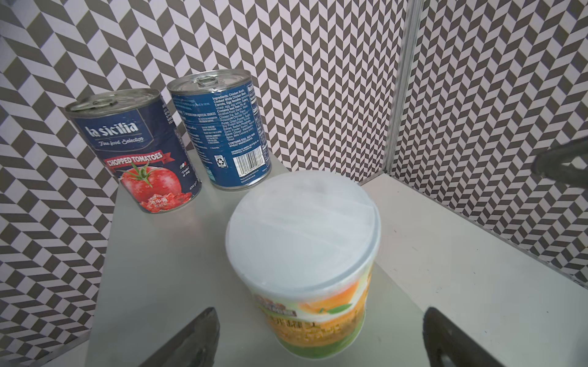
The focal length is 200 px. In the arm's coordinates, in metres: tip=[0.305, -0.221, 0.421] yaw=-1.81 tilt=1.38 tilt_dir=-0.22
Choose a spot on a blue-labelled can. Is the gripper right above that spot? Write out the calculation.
Blue-labelled can: at (215, 101)
Going straight down, the gripper lands at: (316, 319)
Offset right in the picture ~ -0.094 m
Offset up in the picture ~ 0.171 m
Picture right, in the arm's axes = (cos(yaw), sin(yaw)) = (cos(-1.81), sin(-1.81)) = (-0.237, -0.972)
Picture up, in the arm's axes = (-sin(yaw), cos(yaw)) = (0.972, -0.237)
Move = offset right * picture right + offset up * picture up = -0.094 * (-0.237, -0.972) + 0.171 * (0.972, -0.237) = (0.188, 0.051) m
Goal = tip + move = (0.305, -0.221) + (0.188, 0.051) = (0.493, -0.170) m
Length of the move = sqrt(0.188**2 + 0.051**2) = 0.195 m
Lined up (within 0.02 m)? 0.195 >= 0.02, so no
